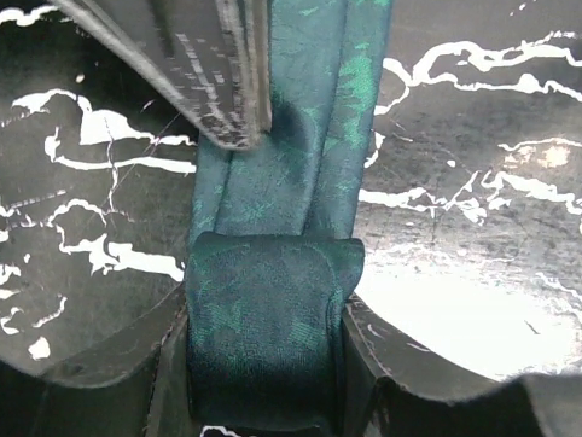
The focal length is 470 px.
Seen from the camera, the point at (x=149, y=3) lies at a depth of 0.120m.
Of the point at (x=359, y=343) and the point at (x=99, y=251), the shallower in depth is the point at (x=359, y=343).
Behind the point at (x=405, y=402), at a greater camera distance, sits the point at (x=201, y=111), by 0.080m.
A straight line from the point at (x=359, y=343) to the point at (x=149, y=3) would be 0.098m long.
